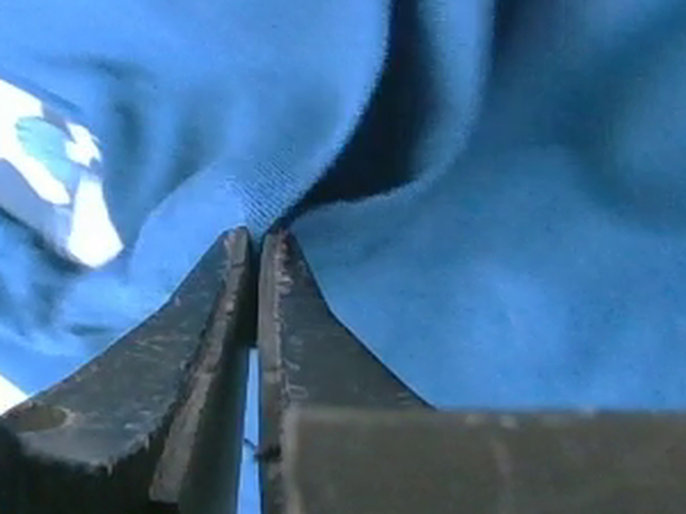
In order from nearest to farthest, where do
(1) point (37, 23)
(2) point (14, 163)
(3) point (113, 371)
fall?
(3) point (113, 371)
(1) point (37, 23)
(2) point (14, 163)

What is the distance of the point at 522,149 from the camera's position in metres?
0.171

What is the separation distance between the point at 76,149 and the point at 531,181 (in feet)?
0.450

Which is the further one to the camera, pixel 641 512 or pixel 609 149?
pixel 609 149

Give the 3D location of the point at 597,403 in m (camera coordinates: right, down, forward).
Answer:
(0.051, 0.029, 0.187)

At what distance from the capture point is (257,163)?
7.98 inches

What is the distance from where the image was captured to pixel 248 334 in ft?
0.326

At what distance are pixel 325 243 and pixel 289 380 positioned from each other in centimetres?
10.7

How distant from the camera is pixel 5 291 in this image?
0.289 m

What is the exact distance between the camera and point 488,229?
18.0 cm

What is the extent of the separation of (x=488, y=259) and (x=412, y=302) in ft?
0.070

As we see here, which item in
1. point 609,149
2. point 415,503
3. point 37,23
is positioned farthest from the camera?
point 37,23

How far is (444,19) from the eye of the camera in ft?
0.538

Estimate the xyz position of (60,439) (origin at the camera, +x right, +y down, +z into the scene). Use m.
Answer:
(-0.021, 0.014, 0.068)

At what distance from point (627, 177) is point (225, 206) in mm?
89

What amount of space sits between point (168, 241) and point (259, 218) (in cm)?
3.9

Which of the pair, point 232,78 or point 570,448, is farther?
point 232,78

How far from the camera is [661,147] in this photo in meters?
0.156

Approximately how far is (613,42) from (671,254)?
0.039m

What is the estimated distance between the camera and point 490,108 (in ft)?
0.557

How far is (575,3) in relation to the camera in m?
0.153

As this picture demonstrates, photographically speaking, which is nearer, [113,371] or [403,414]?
[403,414]

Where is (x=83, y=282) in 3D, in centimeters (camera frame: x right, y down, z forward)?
(-7.7, 0.7, 26.4)
